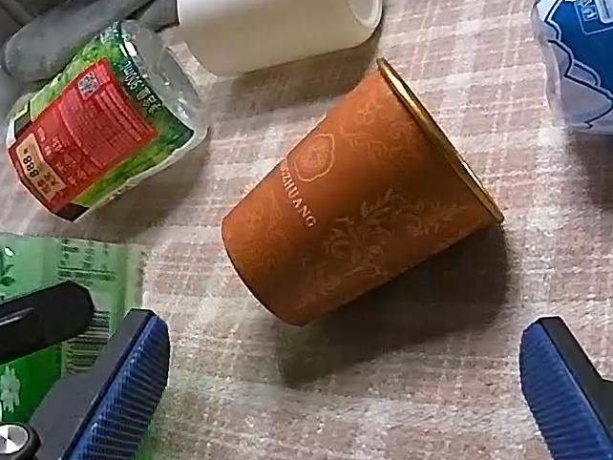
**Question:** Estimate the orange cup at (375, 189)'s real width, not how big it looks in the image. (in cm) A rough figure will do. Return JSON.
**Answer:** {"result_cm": 6}

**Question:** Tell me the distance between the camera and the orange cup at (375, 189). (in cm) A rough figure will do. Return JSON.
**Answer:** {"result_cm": 18}

